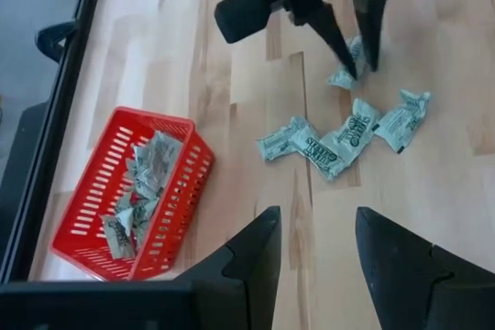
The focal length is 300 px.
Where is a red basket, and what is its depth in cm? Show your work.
Pixel: (79, 246)
Opposite edges: (83, 173), (191, 219)
Span in pixels = √((191 - 83)² + (219 - 173)²) = 117 px
Physical span ≈ 11.6 cm
Distance from the camera = focal length × physical span / span in pixels = 300 × 11.6 / 117 = 29.7 cm
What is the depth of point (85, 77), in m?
0.439
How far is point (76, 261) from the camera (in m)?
0.257
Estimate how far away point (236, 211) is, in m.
0.282
